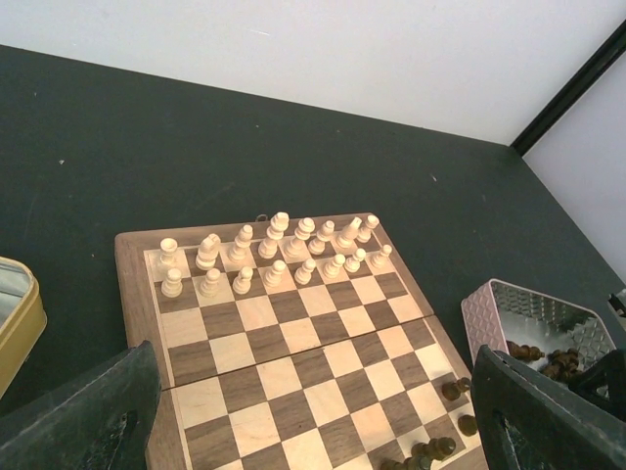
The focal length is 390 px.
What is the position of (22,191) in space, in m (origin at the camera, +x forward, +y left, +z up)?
(0.347, 0.268, 0.042)

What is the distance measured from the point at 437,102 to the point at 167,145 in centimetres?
51.5

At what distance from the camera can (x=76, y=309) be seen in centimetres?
30.1

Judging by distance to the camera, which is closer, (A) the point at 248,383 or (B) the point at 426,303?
(A) the point at 248,383

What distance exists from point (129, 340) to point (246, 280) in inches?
3.94

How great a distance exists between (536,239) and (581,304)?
0.121m

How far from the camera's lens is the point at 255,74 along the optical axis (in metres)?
0.595

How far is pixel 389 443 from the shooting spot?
0.984 ft

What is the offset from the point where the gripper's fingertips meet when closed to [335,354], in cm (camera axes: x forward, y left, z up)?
(23.5, -1.7, -6.8)

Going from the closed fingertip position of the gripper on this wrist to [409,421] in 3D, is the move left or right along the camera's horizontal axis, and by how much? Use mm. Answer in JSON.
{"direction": "right", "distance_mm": 78}

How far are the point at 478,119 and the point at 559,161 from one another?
19.5 centimetres

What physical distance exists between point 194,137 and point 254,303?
0.254 m

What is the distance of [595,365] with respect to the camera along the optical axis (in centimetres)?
37.8

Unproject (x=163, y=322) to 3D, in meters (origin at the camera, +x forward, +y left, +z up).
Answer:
(0.294, 0.116, -0.065)

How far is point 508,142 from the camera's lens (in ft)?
2.864

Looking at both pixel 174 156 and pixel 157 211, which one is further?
pixel 174 156

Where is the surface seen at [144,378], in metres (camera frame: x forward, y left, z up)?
(0.088, 0.039, -0.033)

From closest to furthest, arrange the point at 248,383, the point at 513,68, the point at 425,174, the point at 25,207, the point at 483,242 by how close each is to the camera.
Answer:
the point at 248,383, the point at 25,207, the point at 483,242, the point at 425,174, the point at 513,68

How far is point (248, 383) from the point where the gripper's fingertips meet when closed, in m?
0.214

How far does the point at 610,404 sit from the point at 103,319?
1.516 feet

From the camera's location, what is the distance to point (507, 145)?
876 millimetres

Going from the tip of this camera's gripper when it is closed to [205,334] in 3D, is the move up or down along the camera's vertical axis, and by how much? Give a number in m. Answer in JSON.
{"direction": "down", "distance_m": 0.043}

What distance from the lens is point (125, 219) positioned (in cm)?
36.8

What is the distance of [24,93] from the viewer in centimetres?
42.6

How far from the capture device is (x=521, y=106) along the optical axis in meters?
0.792

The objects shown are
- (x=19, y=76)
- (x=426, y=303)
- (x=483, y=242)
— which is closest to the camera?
(x=426, y=303)
